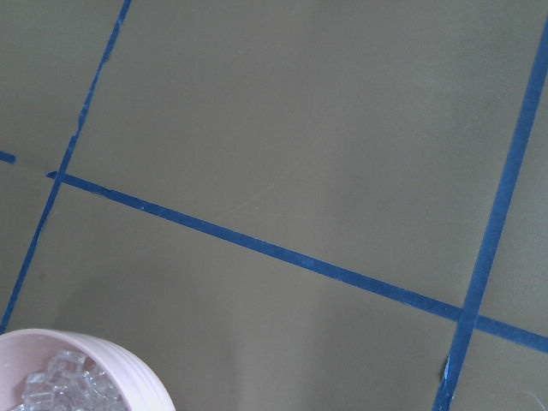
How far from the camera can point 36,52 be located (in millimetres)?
459

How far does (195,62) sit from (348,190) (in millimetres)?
199

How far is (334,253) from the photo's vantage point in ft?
1.023

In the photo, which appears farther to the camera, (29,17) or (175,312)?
(29,17)

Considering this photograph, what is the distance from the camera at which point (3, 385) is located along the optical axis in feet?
1.048

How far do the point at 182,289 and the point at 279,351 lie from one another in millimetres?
100

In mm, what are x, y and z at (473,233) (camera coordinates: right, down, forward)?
(142, 21, 283)

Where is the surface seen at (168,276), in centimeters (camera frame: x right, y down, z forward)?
(-9.6, 6.5, 35.4)

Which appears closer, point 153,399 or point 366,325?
point 153,399

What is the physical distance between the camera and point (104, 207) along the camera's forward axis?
0.390 m

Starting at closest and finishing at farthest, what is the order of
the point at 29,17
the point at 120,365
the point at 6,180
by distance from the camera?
the point at 120,365 → the point at 6,180 → the point at 29,17

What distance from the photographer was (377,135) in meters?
0.318

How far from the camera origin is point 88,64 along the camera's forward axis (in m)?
0.430

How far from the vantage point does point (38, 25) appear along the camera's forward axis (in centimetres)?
46.7

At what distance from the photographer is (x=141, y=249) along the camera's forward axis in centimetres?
36.8

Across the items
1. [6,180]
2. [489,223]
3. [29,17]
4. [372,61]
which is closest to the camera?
[489,223]

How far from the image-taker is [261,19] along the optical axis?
37.1 cm

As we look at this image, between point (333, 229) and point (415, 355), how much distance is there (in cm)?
10.8

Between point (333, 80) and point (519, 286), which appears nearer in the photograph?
point (519, 286)

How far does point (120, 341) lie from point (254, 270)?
144 millimetres

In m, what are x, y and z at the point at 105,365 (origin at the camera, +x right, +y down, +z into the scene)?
(-0.106, 0.101, 0.248)

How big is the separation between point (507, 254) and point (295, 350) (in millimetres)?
169

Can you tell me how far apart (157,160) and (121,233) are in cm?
7.8
